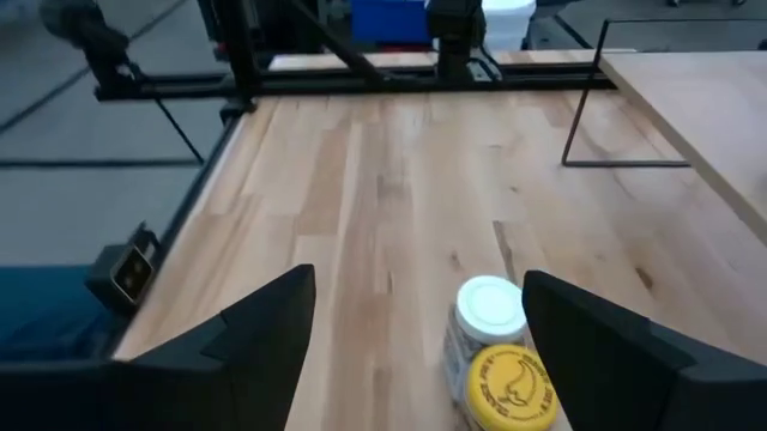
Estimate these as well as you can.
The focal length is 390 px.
Query: If the gripper is at the image centre, which way, left or right, must it move in the image to reach the lid near column 509, row 389?
1) left 2) right
Result: 2)
Query: To push the lid near column 509, row 389 off the nearer of the photo's left and right edges, which side of it do I poke, left or right?
1) right 2) left
Result: 2)
